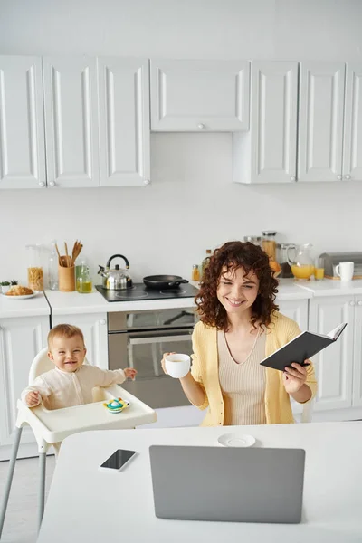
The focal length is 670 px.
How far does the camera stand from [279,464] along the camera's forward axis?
148 centimetres

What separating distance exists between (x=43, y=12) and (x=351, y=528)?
133 inches

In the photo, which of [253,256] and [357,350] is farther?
[357,350]

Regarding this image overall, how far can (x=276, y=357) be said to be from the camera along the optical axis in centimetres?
198

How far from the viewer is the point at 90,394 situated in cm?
257

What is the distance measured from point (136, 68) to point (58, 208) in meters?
0.98

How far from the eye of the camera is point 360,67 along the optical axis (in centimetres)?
410

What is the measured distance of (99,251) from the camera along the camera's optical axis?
4.19m

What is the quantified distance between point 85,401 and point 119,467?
755mm

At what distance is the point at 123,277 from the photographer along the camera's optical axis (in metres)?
4.00

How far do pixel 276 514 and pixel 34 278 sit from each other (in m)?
2.72

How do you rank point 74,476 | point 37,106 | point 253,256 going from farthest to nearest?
point 37,106, point 253,256, point 74,476

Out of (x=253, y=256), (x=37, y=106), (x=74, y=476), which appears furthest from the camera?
(x=37, y=106)

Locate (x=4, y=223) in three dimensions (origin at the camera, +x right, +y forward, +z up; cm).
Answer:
(-107, 403, 29)

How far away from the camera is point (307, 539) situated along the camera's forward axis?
1.50m

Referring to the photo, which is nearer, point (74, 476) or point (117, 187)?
point (74, 476)

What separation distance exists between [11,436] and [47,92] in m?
1.89

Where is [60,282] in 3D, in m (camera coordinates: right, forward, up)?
(-0.73, 4.00, -0.07)

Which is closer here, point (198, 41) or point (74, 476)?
point (74, 476)

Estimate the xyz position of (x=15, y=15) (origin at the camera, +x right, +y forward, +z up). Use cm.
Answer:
(-96, 386, 148)

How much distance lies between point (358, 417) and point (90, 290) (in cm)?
189

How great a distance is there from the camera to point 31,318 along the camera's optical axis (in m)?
3.58

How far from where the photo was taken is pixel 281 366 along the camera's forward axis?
6.78 feet
